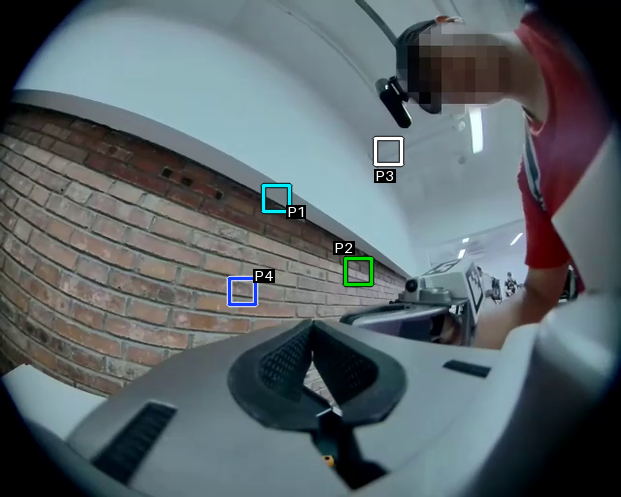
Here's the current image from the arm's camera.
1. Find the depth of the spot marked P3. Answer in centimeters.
168.9
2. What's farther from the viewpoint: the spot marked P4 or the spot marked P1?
spot marked P1
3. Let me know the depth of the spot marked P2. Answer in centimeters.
103.3
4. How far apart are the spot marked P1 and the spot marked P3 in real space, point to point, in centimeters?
201.2
